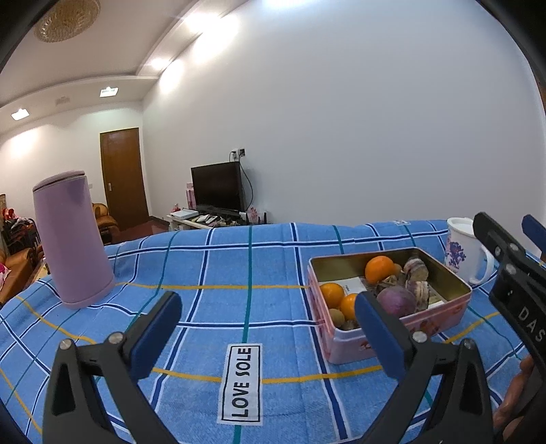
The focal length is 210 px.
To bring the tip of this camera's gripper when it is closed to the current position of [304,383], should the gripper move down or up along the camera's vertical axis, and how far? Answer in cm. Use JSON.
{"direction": "down", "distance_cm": 10.0}

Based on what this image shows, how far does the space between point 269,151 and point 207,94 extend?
3.783ft

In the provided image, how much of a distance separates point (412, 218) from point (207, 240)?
1195mm

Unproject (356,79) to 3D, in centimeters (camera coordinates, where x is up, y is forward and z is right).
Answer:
(98.2, 96.9, 57.0)

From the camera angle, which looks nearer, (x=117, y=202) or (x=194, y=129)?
(x=194, y=129)

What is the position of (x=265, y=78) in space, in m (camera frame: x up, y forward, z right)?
(1.291, 1.388, -0.010)

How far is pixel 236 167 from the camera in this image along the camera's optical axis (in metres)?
1.687

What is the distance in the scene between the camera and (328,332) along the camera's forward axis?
0.554 ft

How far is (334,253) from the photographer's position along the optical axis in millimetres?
338

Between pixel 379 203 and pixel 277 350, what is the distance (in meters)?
1.229

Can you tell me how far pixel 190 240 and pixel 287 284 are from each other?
7.77 inches

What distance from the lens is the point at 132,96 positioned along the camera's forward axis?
2937 mm

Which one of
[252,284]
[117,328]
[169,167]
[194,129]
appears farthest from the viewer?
[169,167]

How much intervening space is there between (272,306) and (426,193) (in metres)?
1.184

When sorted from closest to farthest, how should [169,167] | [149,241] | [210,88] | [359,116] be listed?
[149,241] → [359,116] → [210,88] → [169,167]

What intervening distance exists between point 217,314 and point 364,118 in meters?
1.322

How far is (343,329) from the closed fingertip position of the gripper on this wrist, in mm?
114

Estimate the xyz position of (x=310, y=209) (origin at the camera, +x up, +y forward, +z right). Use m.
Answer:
(0.177, 1.517, 0.319)

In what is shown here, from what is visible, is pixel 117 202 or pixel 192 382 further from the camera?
pixel 117 202

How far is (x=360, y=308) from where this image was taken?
0.097 m

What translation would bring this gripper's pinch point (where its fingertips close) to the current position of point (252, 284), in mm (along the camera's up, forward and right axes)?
(-42, 180, -22)

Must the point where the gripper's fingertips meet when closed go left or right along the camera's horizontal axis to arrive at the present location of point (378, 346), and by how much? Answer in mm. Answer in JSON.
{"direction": "right", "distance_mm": 50}

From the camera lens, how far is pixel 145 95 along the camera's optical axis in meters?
3.079

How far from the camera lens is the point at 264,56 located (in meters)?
1.307

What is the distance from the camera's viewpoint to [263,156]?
1.654 meters

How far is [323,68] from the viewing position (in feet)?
3.512

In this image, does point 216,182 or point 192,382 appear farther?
point 216,182
